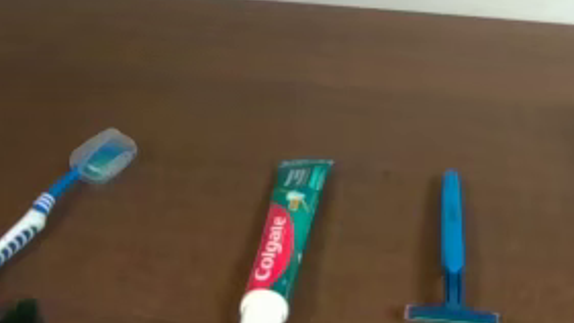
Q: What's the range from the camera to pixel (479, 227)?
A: around 363 millimetres
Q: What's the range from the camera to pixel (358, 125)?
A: around 450 millimetres
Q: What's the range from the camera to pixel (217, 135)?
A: around 446 millimetres
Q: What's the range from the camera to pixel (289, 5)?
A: around 623 millimetres
